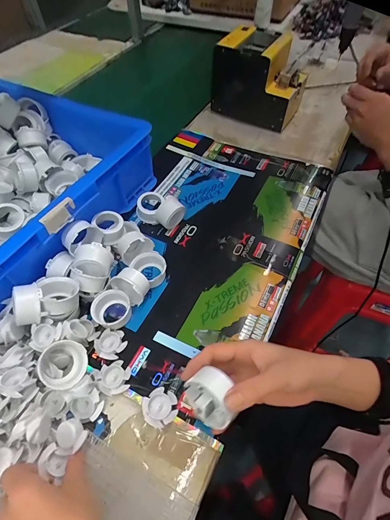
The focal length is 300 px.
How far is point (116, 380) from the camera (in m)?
0.373
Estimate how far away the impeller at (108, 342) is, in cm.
40.7
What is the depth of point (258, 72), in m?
0.621
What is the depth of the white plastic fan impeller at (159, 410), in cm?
35.5
